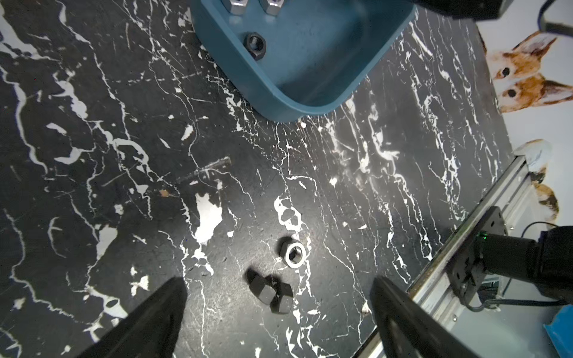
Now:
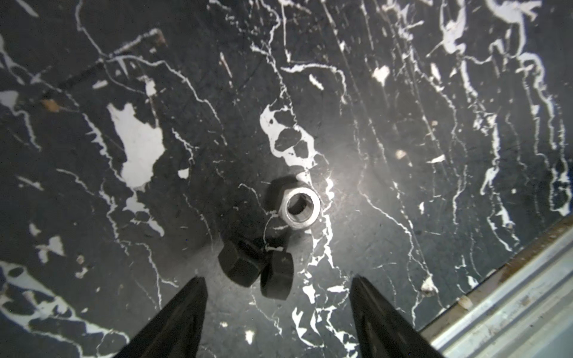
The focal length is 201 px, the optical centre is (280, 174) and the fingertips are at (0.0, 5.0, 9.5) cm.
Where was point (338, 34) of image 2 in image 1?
[313, 162]
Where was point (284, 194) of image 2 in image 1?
[287, 247]
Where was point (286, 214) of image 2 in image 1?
[287, 259]
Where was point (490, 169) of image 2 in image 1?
[389, 233]
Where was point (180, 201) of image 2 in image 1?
[226, 251]
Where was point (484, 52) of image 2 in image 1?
[378, 173]
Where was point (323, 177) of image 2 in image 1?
[305, 236]
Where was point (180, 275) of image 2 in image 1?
[219, 303]
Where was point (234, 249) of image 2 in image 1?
[262, 280]
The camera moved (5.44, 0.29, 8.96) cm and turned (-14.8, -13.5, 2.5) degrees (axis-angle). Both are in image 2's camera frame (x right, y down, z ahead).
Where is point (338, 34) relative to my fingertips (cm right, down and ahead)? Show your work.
In image 1: (313, 162)
Lens distortion: small, but non-square pixels can throw off triangulation
Estimated depth ≈ 11.6 cm
Right of the camera ≈ 3.4 cm
Down from the camera ≈ -7.6 cm
Offset = (right, down, depth) − fingertips = (3.4, -7.6, 11.6) − (0.0, 5.0, 9.5) = (3.4, -12.6, 2.1) cm
Between the fingers? no
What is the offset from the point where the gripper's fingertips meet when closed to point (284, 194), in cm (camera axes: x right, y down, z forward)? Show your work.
In image 1: (287, 247)
Lens distortion: small
With the camera's turn undone = (287, 247) rotated by (14.8, 13.5, -2.5) degrees = (336, 192)
Disparity in x = 336 − 284 = 52 px
Pixels from centre = 336 − 280 = 56 px
Depth = (focal length × move right − pixels from centre × move ahead) / disparity = (201 × 5.44 − 56 × 8.96) / 52 = (1093.44 − 501.76) / 52 = 591.68 / 52 = 11.4 cm
Right of the camera = (x − centre x) × depth / focal length = (284 − 280) × 11.4 / 201 = 0.2 cm
Down from the camera = (y − centre y) × depth / focal length = (194 − 174) × 11.4 / 201 = 1.1 cm
Offset = (right, down, depth) − fingertips = (0.2, 1.1, 11.4) − (0.0, 5.0, 9.5) = (0.2, -3.9, 1.9) cm
Between the fingers? no
